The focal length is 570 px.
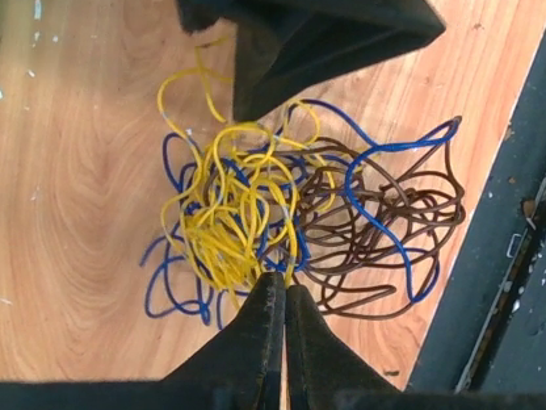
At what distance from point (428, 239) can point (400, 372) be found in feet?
0.240

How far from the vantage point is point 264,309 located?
11.7cm

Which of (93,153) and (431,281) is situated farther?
(431,281)

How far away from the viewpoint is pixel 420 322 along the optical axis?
284mm

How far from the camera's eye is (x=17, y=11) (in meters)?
0.238

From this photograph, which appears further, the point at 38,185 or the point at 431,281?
the point at 431,281

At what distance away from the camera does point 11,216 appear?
26.0 centimetres

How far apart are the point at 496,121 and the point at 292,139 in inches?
3.74

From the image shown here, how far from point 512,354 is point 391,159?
4.96 inches

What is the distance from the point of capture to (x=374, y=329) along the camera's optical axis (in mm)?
284

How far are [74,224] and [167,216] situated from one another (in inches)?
1.68

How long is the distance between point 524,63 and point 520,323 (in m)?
0.131

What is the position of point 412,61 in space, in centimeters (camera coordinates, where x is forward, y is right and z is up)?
(25.1, 6.2, 6.3)

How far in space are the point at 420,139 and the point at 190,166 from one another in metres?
0.105

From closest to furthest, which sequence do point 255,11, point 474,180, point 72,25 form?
1. point 255,11
2. point 72,25
3. point 474,180

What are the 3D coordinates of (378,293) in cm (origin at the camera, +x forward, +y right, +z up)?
(27.6, 5.2, -4.4)

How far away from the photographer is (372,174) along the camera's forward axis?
0.262 meters

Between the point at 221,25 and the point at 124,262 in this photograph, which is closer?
the point at 221,25

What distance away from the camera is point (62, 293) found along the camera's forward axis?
0.887ft

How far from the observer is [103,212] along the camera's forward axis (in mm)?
261

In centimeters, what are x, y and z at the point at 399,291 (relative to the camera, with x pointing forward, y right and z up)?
(27.9, 6.3, -4.3)

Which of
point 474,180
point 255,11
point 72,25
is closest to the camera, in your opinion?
point 255,11

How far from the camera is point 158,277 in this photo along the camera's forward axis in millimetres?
271
